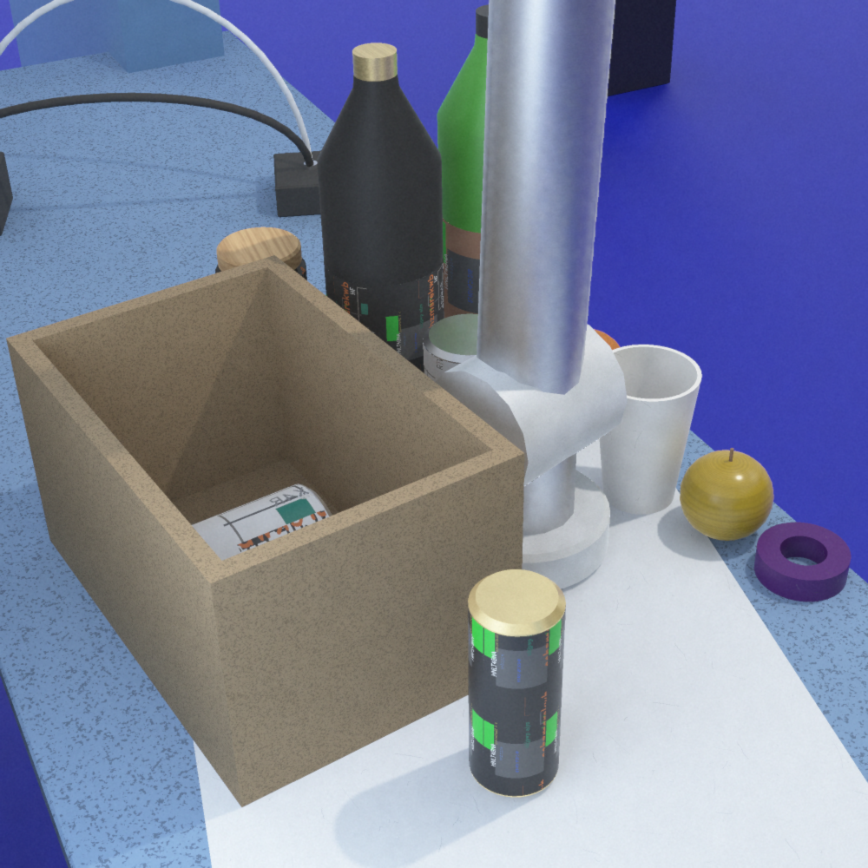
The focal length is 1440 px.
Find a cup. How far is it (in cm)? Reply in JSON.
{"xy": [649, 428], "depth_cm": 99.7}
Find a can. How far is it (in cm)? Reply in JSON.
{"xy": [515, 681], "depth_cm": 77.6}
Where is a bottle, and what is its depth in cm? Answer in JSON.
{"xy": [383, 208], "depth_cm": 98.8}
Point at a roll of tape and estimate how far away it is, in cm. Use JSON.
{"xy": [798, 575], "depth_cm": 96.2}
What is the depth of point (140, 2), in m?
1.773
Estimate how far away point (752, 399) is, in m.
2.377
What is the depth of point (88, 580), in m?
0.973
